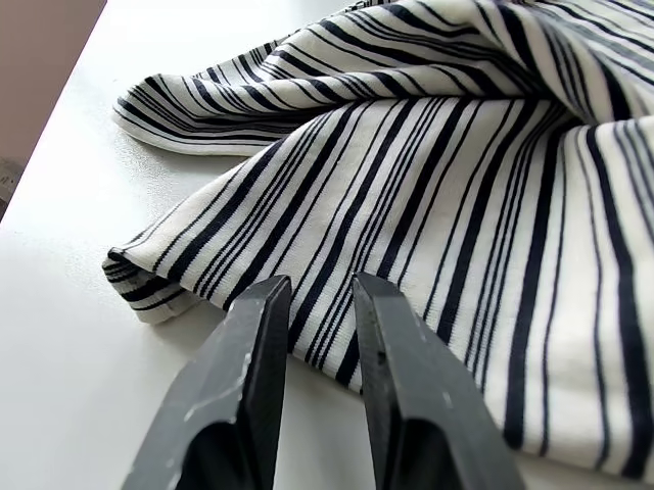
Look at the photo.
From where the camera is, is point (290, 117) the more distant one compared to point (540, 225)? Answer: Yes.
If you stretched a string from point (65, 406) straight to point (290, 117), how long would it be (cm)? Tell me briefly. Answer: Close to 14.7 centimeters.
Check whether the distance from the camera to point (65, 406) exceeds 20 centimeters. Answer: No.
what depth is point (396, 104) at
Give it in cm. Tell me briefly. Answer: 12.9 centimeters.
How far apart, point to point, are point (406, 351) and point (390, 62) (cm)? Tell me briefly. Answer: About 13.6 centimeters.
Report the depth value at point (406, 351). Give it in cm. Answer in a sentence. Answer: Point (406, 351) sits about 6.2 centimeters away.
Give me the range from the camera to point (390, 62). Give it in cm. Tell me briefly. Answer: Close to 14.1 centimeters.
